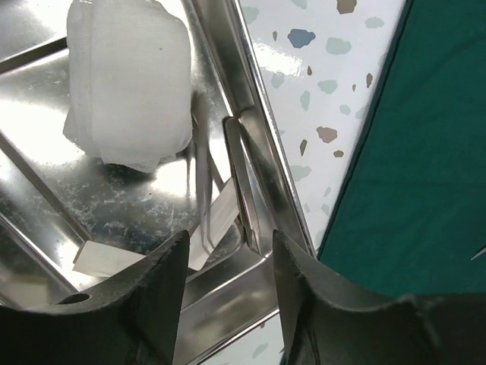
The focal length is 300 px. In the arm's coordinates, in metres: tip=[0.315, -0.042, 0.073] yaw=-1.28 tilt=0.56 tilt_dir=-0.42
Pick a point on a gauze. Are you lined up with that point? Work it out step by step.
Gauze: at (125, 84)
Where the gripper would land: (201, 186)
Offset right in the image ~ -0.038 m
Offset up in the image ~ 0.069 m
Image right, in the arm's axes = (cos(yaw), sin(yaw)) = (cos(-1.28), sin(-1.28)) = (0.287, -0.958)
Image up, in the arm's axes = (-sin(yaw), cos(yaw)) = (0.958, 0.287)
Move = offset right * image right + offset up * image up = -0.038 * (0.287, -0.958) + 0.069 * (0.958, 0.287) = (0.055, 0.056) m
New position = tip + move = (0.315, -0.042) + (0.055, 0.056) = (0.370, 0.014) m
Length of the move = sqrt(0.055**2 + 0.056**2) = 0.078 m
Lined up (within 0.02 m)? 0.078 >= 0.02, so no
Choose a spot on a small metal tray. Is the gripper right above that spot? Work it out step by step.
Small metal tray: at (262, 163)
Where the gripper would land: (201, 186)
Offset right in the image ~ 0.037 m
Offset up in the image ~ 0.017 m
Image right, in the arm's axes = (cos(yaw), sin(yaw)) = (cos(-1.28), sin(-1.28)) = (0.287, -0.958)
Image up, in the arm's axes = (-sin(yaw), cos(yaw)) = (0.958, 0.287)
Move = offset right * image right + offset up * image up = 0.037 * (0.287, -0.958) + 0.017 * (0.958, 0.287) = (0.027, -0.031) m
New position = tip + move = (0.315, -0.042) + (0.027, -0.031) = (0.342, -0.073) m
Length of the move = sqrt(0.027**2 + (-0.031)**2) = 0.041 m
Lined up (within 0.02 m)? 0.041 >= 0.02, so no
